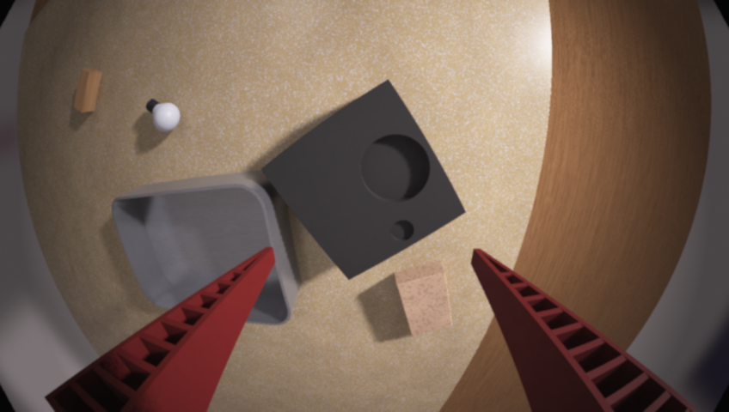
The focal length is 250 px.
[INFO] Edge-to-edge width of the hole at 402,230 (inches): 0.7
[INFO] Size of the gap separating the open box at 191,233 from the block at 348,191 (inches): 0.4
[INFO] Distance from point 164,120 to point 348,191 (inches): 7.6
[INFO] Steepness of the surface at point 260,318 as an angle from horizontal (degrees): 89
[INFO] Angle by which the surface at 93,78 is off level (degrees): 89
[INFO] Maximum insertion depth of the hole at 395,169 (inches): 0.3
